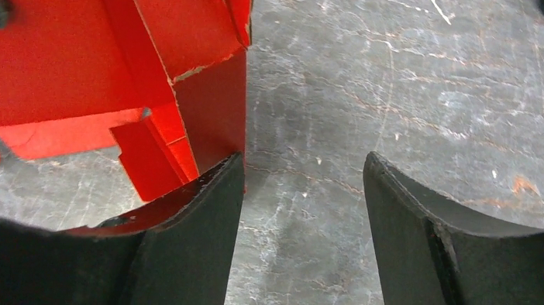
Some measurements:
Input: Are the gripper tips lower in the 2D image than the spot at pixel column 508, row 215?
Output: No.
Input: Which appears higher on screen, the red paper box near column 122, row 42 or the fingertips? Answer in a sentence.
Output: The red paper box near column 122, row 42 is higher in the 2D image.
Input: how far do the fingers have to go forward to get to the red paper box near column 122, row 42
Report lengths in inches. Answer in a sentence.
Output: Counting only the direction the gripper points, the red paper box near column 122, row 42 is ahead of the jaw tips by 1.7 in.
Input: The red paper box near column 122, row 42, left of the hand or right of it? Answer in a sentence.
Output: The red paper box near column 122, row 42 lies to the gripper's left.
